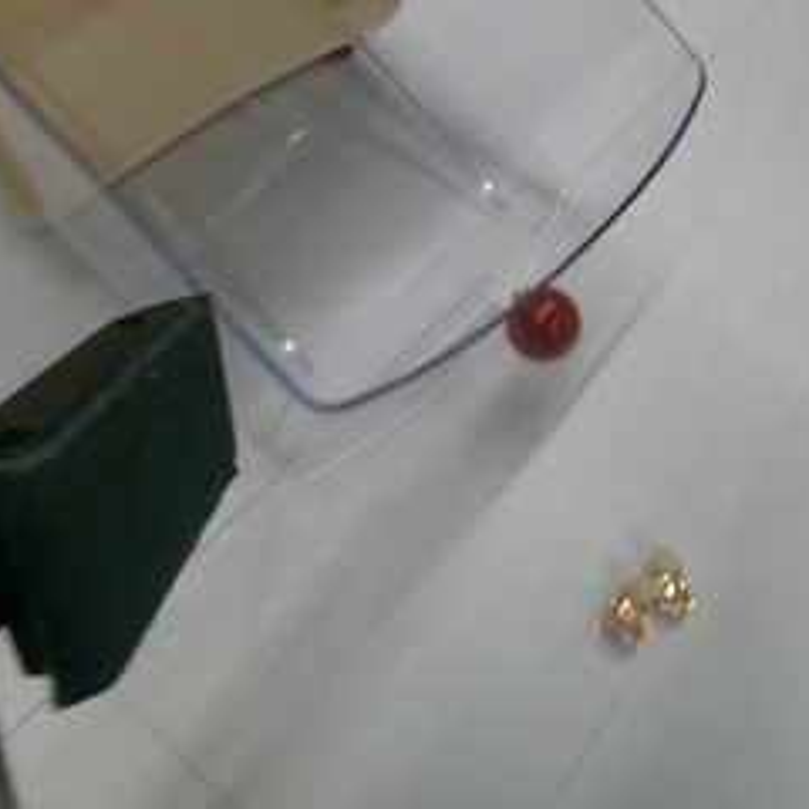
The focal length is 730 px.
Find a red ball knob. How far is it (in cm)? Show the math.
Position in the image: (544, 325)
Endpoints: (520, 352), (570, 302)
Size in the image = sqrt((570 - 520)^2 + (352 - 302)^2) = 71 px
Physical size: about 1.6 cm
Depth = focal length * physical size / size in the image = 730 * 1.6 / 71 = 16.5 cm
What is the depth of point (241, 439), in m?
0.17
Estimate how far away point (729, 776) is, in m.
0.16
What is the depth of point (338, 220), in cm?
20.1
